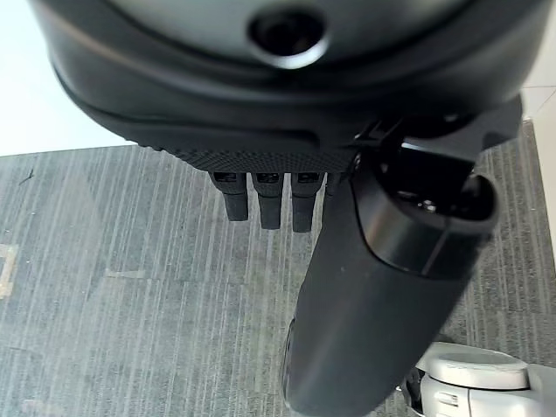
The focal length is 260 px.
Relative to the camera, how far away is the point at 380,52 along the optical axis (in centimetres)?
4.6

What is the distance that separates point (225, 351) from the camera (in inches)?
21.74

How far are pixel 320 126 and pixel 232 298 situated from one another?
0.578 meters

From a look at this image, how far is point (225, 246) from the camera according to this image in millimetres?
619

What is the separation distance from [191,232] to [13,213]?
0.559 meters

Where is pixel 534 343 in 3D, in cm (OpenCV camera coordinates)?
(47.5, 24.9, 45.8)

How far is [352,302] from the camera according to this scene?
60mm

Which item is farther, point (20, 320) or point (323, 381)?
point (20, 320)

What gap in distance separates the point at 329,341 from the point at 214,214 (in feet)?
1.977

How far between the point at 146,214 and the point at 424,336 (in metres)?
0.721

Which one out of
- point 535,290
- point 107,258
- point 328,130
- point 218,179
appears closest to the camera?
point 328,130

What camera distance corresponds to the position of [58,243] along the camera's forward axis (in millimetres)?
717

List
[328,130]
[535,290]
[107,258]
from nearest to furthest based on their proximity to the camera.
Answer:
[328,130] → [535,290] → [107,258]

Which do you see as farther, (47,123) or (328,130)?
(47,123)

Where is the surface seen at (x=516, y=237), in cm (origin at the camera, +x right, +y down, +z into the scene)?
(48.1, 5.8, 51.4)

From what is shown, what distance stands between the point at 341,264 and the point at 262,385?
0.574m

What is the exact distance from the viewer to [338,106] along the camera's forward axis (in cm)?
5.1

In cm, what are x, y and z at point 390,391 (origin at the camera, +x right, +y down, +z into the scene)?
(3.1, 5.1, 7.2)

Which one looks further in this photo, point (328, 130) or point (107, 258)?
point (107, 258)

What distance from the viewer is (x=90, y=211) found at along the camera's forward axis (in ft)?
2.374

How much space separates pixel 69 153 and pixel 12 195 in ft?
0.687

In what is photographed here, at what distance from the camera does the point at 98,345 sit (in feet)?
2.012

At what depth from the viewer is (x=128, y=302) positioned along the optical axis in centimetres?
62.7
